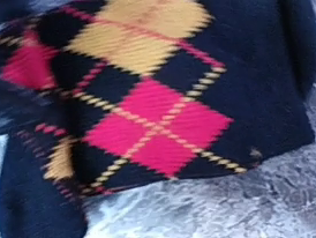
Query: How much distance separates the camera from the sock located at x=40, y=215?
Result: 13.8 cm from the camera.
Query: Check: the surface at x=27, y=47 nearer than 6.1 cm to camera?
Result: no
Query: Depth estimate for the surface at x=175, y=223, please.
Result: The depth is 16.0 cm.
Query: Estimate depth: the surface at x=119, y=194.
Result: Maybe 16.2 cm.
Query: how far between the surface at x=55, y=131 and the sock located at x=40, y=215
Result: 3.2 cm or so.
